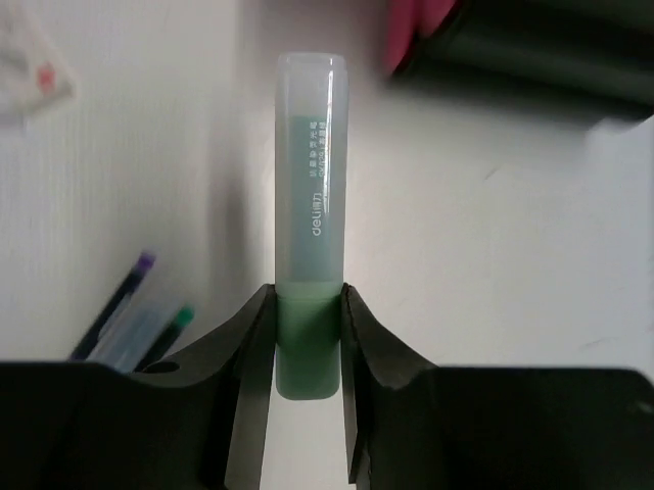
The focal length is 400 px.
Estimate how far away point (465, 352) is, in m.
0.31
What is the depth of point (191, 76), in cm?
26.0
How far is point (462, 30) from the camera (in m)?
0.20
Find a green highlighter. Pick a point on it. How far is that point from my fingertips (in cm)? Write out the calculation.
Where the fingertips would meet: pixel (310, 295), depth ≈ 14.9 cm
Green highlighter: pixel (312, 79), depth ≈ 12.9 cm
Ahead = object depth − fingertip depth = 12.9 − 14.9 = -2.0 cm
Right of the fingertips ≈ 0.1 cm
Down from the fingertips ≈ -7.2 cm
Straight-line distance = √(ahead² + right² + down²) = √((-2.0)² + 0.1² + (-7.2)²) = 7.5 cm
